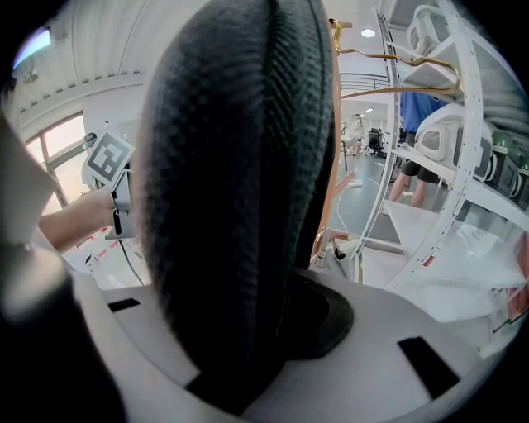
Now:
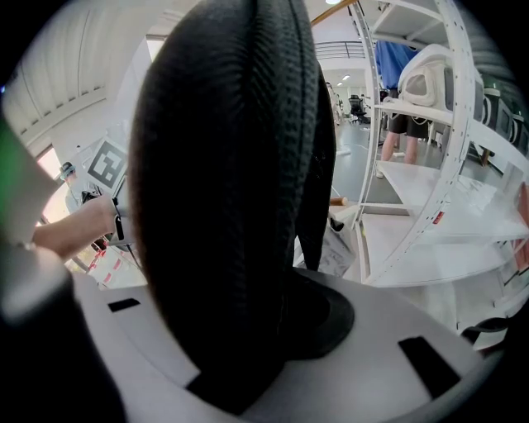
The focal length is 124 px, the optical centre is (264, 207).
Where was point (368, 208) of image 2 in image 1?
[369, 243]
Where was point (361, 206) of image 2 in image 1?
[363, 239]
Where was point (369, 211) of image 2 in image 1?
[369, 245]
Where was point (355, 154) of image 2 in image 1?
[365, 187]
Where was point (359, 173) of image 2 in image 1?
[366, 207]
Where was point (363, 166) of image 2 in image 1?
[371, 201]
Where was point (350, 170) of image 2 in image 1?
[358, 203]
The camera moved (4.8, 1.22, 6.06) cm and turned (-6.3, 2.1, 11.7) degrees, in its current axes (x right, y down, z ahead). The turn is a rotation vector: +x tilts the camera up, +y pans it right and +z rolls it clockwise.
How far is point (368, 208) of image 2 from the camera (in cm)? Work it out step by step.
Match in image 1: (369, 243)
Lens distortion: too large to triangulate
Depth by eye ~ 88.8 cm
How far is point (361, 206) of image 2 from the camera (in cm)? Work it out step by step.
Match in image 1: (363, 239)
Lens distortion: too large to triangulate
Depth by eye ~ 85.1 cm
